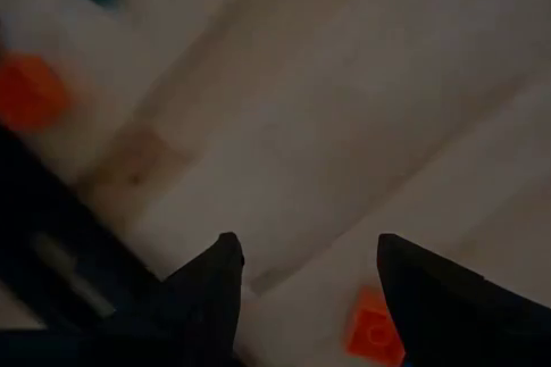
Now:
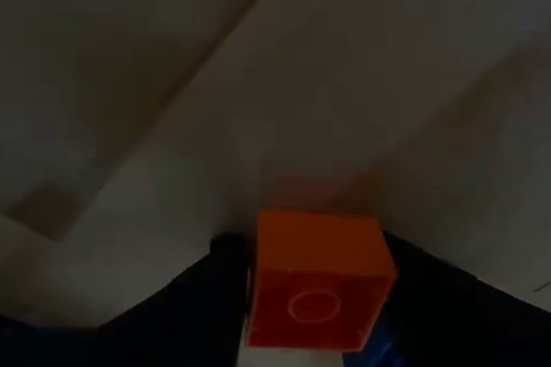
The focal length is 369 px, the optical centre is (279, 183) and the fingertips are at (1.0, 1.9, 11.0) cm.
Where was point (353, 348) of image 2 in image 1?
[394, 365]
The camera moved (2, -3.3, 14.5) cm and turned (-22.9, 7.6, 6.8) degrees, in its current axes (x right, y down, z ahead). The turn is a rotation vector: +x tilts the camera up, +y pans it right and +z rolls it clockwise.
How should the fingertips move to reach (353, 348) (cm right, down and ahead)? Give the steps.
Same point in image 1: (394, 365)
Lens distortion: small
With the camera's turn undone = (394, 365) rotated by (22.9, -7.6, -6.8) degrees = (343, 192)
Parallax in y = 192 − 348 = -156 px
Pixels from centre = 192 − 183 = 9 px
Depth = (focal length × move down − pixels from centre × move ahead) ÷ parallax = (369 × (-3.3) − 9 × 14.5) ÷ (-156) = (-1217.7 − 130.5) ÷ (-156) = -1348.2 ÷ (-156) = 8.6 cm
Right of the camera = (x − centre x) × depth ÷ focal length = (353 − 279) × 8.6 ÷ 369 = 1.7 cm
Down from the camera = (y − centre y) × depth ÷ focal length = (348 − 183) × 8.6 ÷ 369 = 3.8 cm
Offset = (right, down, depth) − fingertips = (1.7, 3.8, 8.6) − (1.0, 1.9, 11.0) = (0.7, 1.9, -2.4) cm
Between the fingers? maybe
